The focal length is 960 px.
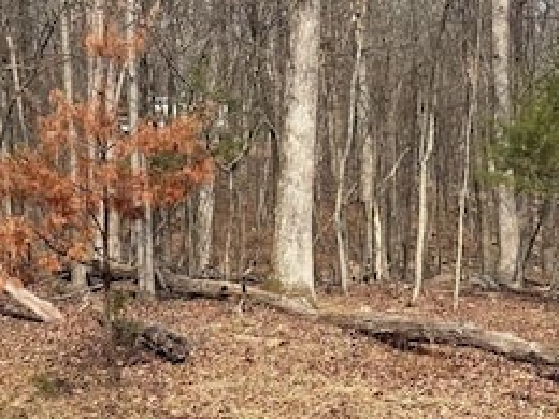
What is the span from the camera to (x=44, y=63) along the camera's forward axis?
14.5 m

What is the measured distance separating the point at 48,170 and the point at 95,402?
5.94 feet

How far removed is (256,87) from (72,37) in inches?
131

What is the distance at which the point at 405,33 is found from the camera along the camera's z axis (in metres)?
21.9

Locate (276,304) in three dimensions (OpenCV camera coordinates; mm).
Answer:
(-32, 1044, 10588)

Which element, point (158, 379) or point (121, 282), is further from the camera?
point (121, 282)

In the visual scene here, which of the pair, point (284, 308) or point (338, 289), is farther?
point (338, 289)

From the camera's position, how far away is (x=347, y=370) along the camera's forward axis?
824 cm

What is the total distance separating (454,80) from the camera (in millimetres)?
22536

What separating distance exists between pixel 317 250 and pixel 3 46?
25.3ft

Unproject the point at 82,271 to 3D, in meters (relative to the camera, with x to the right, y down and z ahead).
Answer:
(-2.52, 0.80, 12.40)

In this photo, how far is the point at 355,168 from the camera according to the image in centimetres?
2325

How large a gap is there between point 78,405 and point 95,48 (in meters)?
2.68

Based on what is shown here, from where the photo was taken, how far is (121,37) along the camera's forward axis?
7609 mm

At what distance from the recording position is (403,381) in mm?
7962

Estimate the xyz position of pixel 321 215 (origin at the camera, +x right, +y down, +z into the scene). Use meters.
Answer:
(0.99, 0.15, 22.40)

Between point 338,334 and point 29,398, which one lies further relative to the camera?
point 338,334

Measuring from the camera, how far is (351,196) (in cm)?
2236

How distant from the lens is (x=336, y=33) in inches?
725

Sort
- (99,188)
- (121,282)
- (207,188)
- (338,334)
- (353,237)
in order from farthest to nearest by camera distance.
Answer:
(353,237) > (207,188) > (121,282) > (338,334) > (99,188)

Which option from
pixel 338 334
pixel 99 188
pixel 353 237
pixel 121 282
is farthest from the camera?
pixel 353 237

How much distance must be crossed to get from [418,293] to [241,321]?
3.24 metres

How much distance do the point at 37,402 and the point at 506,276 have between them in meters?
9.95
